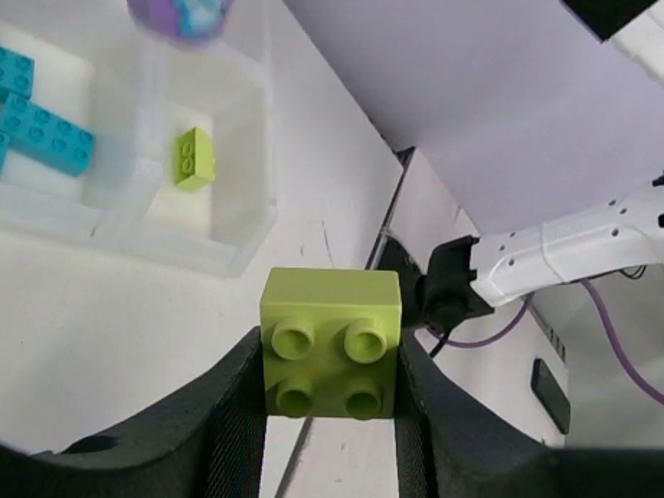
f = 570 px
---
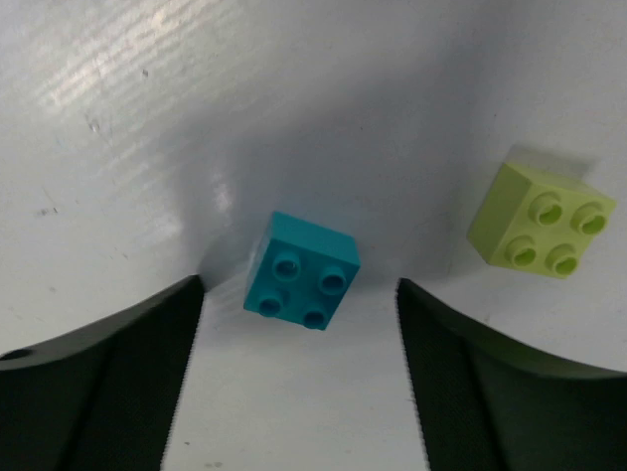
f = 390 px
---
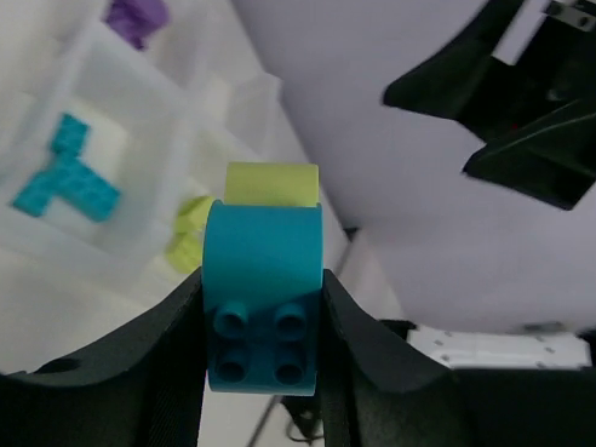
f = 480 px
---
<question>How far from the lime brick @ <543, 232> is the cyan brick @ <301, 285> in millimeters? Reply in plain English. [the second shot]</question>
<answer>That's roughly 81 mm.</answer>
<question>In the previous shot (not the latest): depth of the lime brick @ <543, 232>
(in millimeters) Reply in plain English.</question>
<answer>Close to 125 mm.</answer>
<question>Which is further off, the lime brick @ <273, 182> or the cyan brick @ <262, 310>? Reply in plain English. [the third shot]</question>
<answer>The lime brick sits farther back.</answer>
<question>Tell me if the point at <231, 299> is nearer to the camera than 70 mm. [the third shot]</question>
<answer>No.</answer>
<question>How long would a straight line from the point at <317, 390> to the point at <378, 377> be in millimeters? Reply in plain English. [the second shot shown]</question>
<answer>Estimated: 29 mm.</answer>
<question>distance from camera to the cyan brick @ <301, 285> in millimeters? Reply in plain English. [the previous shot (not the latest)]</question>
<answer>Looks like 132 mm.</answer>
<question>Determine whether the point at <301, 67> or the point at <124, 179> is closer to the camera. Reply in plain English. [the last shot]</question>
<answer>It looks like the point at <124, 179> is nearer.</answer>
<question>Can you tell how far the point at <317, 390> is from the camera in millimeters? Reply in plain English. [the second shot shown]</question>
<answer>Roughly 185 mm from the viewpoint.</answer>
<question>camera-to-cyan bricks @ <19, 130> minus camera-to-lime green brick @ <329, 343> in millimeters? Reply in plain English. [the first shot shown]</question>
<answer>by 276 mm</answer>
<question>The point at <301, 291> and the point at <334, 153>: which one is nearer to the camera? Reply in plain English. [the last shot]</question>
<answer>Going with the point at <301, 291>.</answer>
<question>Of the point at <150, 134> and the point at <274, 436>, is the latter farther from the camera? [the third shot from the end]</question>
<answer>Yes.</answer>
